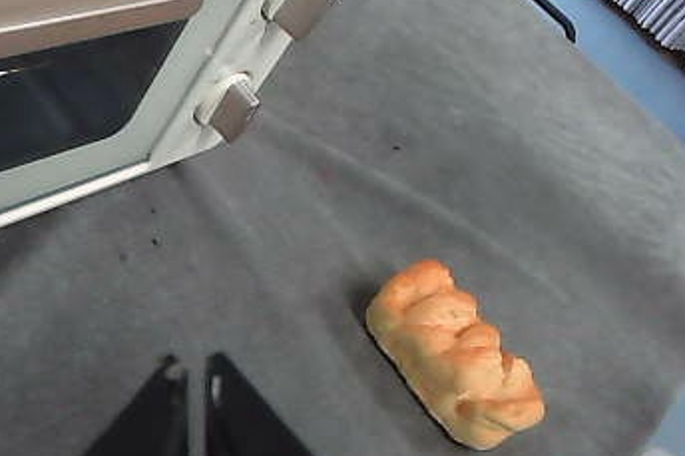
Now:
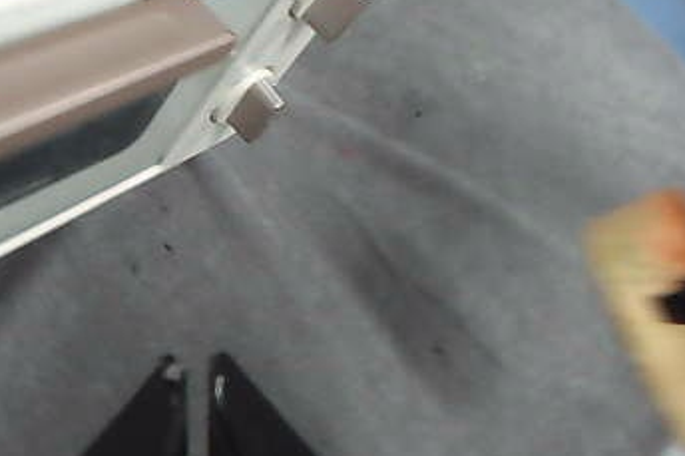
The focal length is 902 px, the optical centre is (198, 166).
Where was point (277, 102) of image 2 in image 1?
[253, 101]
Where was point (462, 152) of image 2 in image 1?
[438, 182]
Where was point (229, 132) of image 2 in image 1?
[214, 139]
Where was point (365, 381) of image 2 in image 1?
[338, 371]
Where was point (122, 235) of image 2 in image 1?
[112, 227]
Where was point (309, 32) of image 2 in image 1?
[282, 38]
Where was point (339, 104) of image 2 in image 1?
[320, 132]
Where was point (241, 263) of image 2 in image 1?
[223, 260]
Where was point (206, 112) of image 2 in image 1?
[189, 109]
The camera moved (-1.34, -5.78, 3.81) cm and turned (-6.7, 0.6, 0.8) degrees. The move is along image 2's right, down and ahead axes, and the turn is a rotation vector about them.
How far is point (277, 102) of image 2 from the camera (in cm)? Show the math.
Match in image 1: (253, 101)
Lens distortion: small
With the camera's turn undone = (253, 101) rotated by (6.7, -0.6, -0.8) degrees = (243, -7)
Disparity in y = -7 - 102 = -109 px
Pixels from centre = -7 - 166 = -173 px
Depth = (focal length * move down - pixels from centre * move ahead) / disparity = (902 * (-5.78) - (-173) * 3.81) / (-109) = (-5213.56 - (-659.13)) / (-109) = -4554.43 / (-109) = 41.8 cm
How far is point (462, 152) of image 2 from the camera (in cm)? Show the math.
Match in image 1: (438, 182)
Lens distortion: small
With the camera's turn undone = (438, 182) rotated by (6.7, -0.6, -0.8) degrees = (429, 73)
Disparity in y = 73 - 152 = -79 px
Pixels from centre = 73 - 166 = -93 px
Depth = (focal length * move down - pixels from centre * move ahead) / disparity = (902 * (-5.78) - (-93) * 3.81) / (-79) = (-5213.56 - (-354.33)) / (-79) = -4859.23 / (-79) = 61.5 cm
